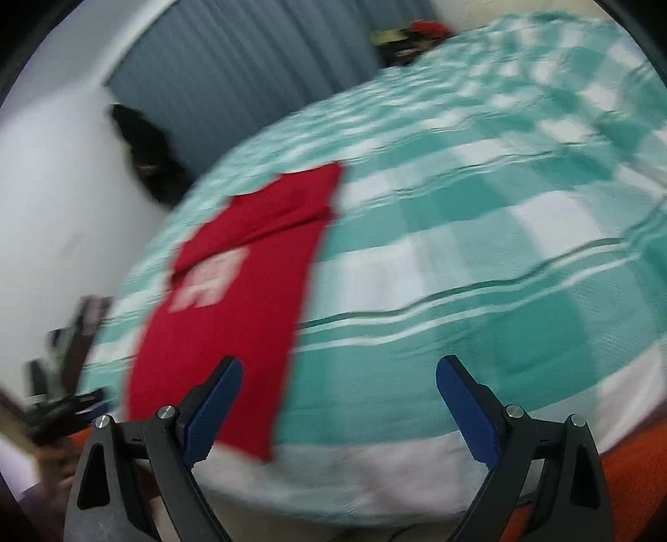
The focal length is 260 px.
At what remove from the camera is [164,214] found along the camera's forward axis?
7.212ft

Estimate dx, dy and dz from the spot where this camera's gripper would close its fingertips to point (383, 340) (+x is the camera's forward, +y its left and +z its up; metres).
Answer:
(0.028, -0.028, 0.003)

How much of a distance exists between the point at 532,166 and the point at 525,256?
14.5cm

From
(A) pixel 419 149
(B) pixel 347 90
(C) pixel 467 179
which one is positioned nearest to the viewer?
(C) pixel 467 179

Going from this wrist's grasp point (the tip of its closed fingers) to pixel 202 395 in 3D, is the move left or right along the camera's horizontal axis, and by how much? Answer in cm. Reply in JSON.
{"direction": "left", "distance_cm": 4.9}

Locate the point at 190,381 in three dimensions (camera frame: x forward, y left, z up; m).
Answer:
(0.205, 0.140, -0.090)

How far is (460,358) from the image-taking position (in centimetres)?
12.8

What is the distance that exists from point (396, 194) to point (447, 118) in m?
0.251

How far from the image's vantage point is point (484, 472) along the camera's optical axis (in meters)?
0.098

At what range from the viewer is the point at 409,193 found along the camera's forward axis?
0.253 m

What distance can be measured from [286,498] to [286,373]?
0.315 ft

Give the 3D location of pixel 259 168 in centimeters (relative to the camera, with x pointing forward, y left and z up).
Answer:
(61.4, 20.8, 31.8)

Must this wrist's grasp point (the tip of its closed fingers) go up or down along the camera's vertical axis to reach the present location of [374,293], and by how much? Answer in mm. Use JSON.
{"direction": "up", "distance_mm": 32}

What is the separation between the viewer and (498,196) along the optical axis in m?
0.190

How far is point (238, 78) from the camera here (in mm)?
1608

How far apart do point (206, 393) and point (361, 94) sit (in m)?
1.164

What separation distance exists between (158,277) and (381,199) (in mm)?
496

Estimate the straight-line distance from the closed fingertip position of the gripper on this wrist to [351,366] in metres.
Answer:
0.029

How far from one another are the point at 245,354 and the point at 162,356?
15.9cm

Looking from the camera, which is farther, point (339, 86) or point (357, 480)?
point (339, 86)

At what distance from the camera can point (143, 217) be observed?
76.23 inches

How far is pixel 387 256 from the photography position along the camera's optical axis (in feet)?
0.671

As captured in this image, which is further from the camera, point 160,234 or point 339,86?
point 339,86

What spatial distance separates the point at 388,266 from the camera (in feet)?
0.645

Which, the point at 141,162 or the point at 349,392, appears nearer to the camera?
the point at 349,392

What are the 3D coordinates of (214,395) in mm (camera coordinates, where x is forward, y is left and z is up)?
(80, 44, -40)

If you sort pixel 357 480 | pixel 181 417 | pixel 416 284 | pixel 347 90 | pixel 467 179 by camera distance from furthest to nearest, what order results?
pixel 347 90, pixel 467 179, pixel 416 284, pixel 357 480, pixel 181 417
